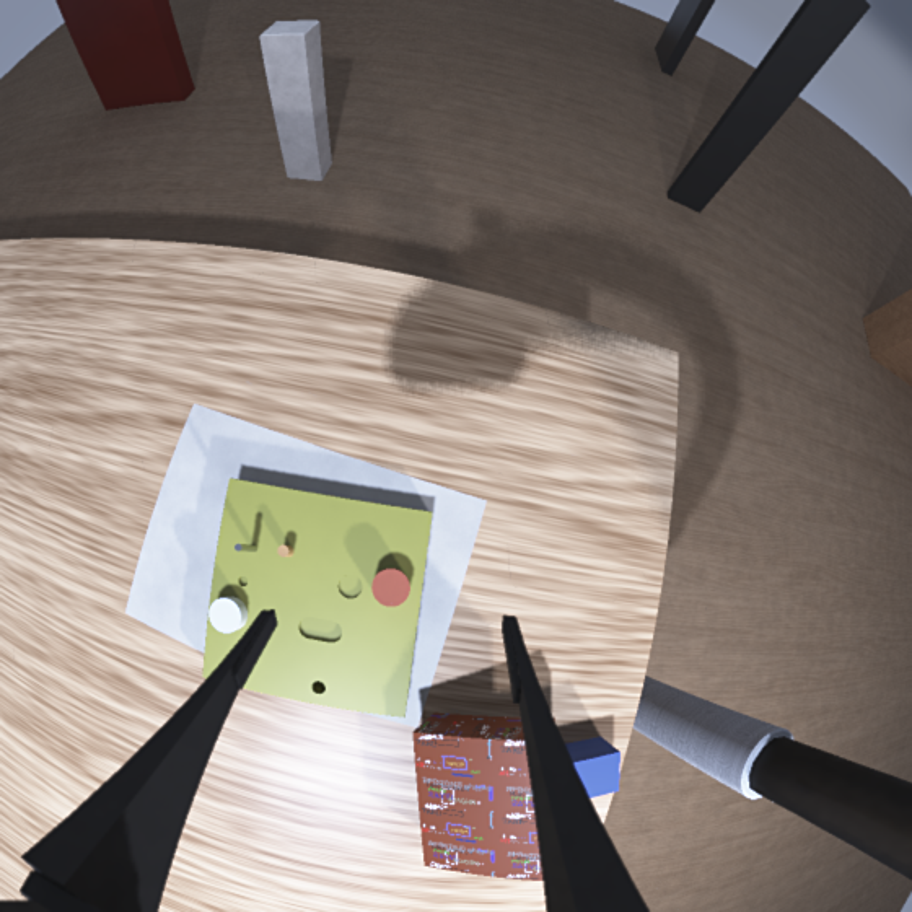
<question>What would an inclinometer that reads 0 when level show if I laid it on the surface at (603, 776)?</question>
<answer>0 deg</answer>
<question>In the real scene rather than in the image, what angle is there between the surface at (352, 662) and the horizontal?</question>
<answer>0 deg</answer>
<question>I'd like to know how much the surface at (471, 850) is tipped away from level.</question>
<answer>26 deg</answer>
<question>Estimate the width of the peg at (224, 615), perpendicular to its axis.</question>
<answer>1 inch</answer>
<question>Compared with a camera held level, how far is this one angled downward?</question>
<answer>75 deg</answer>
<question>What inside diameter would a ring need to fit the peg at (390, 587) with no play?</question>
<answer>1 inch</answer>
